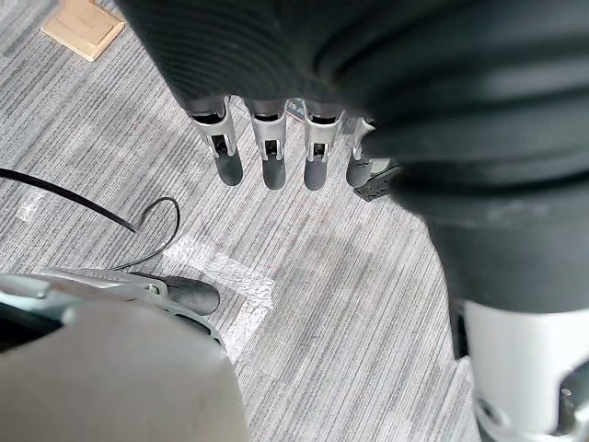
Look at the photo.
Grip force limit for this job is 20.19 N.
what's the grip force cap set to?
20.19 N

the depth at the point at (353, 43)?
0.051 m.

Give me the range from the camera to the floor located at (323, 304).
0.634 m.

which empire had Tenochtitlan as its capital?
The Aztec Empire

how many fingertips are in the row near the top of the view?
There are four fingertips in that row.

In three-dimensional space, how far apart are the point at (230, 302) and the floor located at (323, 304)?
0.206 m.

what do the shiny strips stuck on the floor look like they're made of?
They look like clear plastic tape.

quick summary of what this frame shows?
Robot hand parts with dark fingertips are seen over a grey striped floor with a black cable, some shiny strips and a tan piece in the corner.

